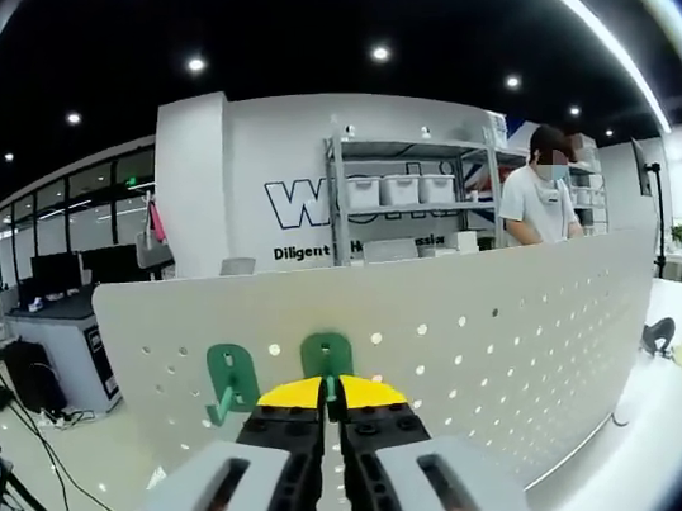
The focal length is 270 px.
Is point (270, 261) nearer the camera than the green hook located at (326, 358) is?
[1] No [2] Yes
[1]

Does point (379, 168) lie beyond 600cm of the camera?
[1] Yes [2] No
[2]

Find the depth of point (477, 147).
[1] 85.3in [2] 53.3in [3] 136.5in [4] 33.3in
[1]

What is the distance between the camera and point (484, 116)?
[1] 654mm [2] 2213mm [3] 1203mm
[2]

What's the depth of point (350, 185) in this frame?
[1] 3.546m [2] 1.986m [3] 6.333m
[2]

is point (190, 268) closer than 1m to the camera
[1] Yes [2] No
[2]

